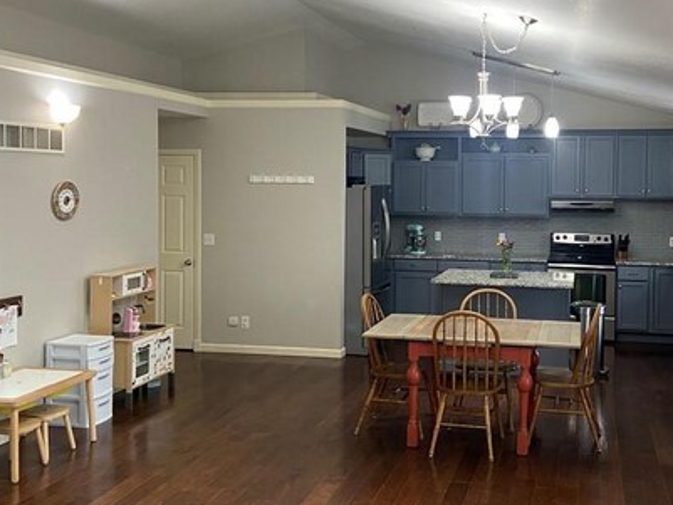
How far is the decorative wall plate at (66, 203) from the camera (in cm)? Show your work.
Endpoints: (65, 180), (64, 221)
Actual size ≈ 28.8 cm
Size in pixels = √((65 − 64)² + (221 − 180)²) = 41 px
Focal length ≈ 770 px
Depth = focal length × actual size ÷ size in pixels = 770 × 28.8 ÷ 41 = 540.9 cm
